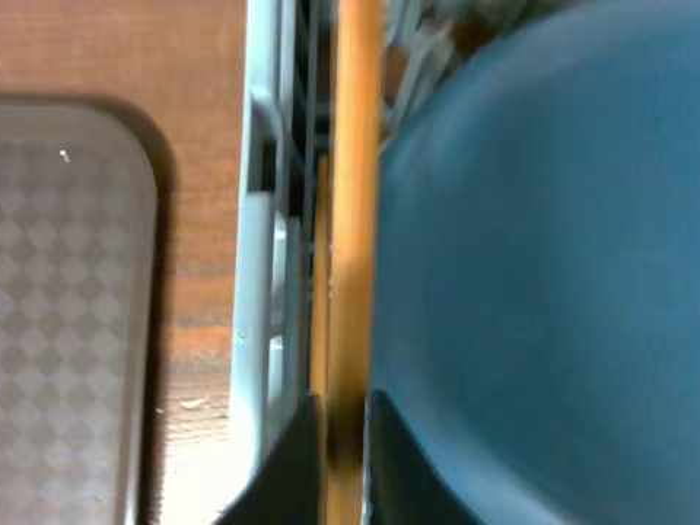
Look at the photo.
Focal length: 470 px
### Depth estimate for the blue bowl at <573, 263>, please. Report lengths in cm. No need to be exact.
Around 12 cm

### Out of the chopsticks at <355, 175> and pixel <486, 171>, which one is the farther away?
Pixel <486, 171>

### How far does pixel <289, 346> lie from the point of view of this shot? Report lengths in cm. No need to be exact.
Around 16 cm

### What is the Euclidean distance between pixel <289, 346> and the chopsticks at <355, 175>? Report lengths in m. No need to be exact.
Around 0.09 m

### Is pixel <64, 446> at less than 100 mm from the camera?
No

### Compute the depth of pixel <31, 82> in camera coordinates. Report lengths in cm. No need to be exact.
Around 24 cm

